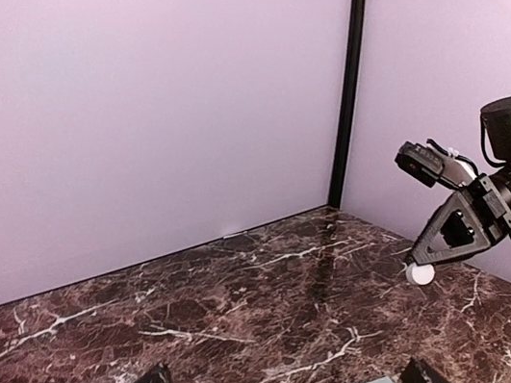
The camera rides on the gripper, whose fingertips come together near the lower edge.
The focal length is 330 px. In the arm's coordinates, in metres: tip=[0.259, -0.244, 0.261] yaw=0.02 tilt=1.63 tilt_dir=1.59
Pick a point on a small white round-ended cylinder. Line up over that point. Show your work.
Small white round-ended cylinder: at (421, 275)
Spot straight below the gripper: below the image
Offset right in the image ≈ 0.136 m
Offset up in the image ≈ 0.182 m
Image right, in the arm's axes = (cos(yaw), sin(yaw)) = (cos(0.02), sin(0.02)) = (1.000, 0.020)
Image up, in the arm's axes = (-sin(yaw), cos(yaw)) = (-0.020, 1.000)
Move = offset right * image right + offset up * image up = 0.136 * (1.000, 0.020) + 0.182 * (-0.020, 1.000) = (0.132, 0.185) m
Target = tip + move = (0.259, -0.244) + (0.132, 0.185) = (0.391, -0.059) m
Length of the move = sqrt(0.132^2 + 0.185^2) = 0.227 m
Lined up before the move (within 0.02 m)? 0.227 >= 0.02, so no
